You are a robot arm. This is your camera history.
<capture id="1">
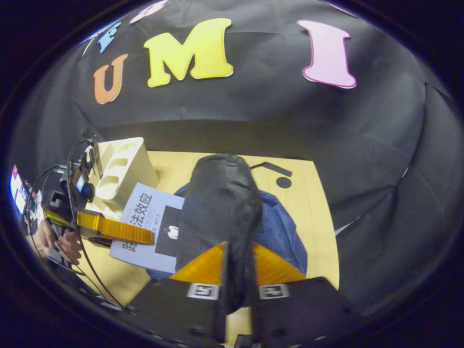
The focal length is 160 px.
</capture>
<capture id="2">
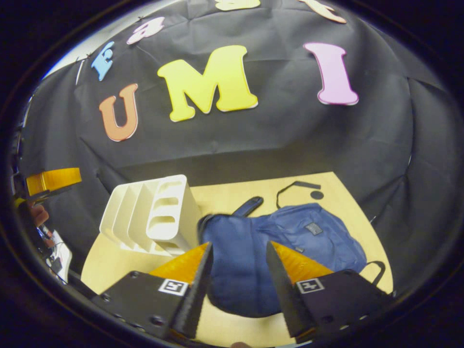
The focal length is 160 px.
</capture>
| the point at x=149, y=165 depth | 74.3 cm |
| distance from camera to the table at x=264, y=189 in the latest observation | 66.1 cm |
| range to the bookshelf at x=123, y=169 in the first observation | 41.0 cm |
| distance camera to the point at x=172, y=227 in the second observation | 38.7 cm |
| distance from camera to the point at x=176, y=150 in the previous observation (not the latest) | 73.2 cm |
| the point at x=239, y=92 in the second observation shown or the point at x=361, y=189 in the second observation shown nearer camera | The point at x=239, y=92 in the second observation shown |
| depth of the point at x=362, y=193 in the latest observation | 59.7 cm |
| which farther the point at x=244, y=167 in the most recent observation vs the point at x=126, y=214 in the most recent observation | The point at x=244, y=167 in the most recent observation |
